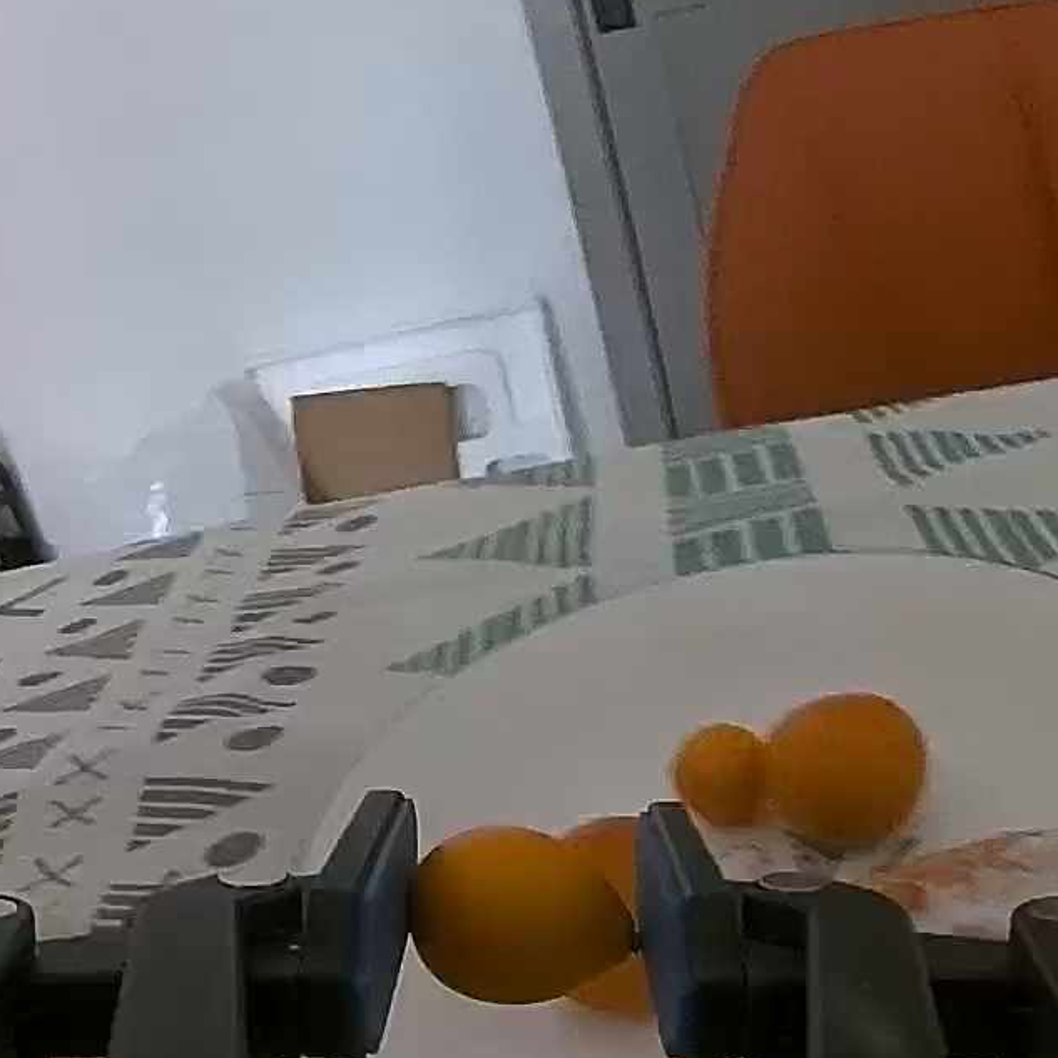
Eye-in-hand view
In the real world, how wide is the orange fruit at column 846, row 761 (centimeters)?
Approx. 3.6 centimeters
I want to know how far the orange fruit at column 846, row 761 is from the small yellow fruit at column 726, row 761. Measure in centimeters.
Approx. 3.6 centimeters
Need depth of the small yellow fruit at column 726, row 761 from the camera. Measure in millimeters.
Approx. 296 millimeters
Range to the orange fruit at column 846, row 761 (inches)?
Approx. 10.6 inches
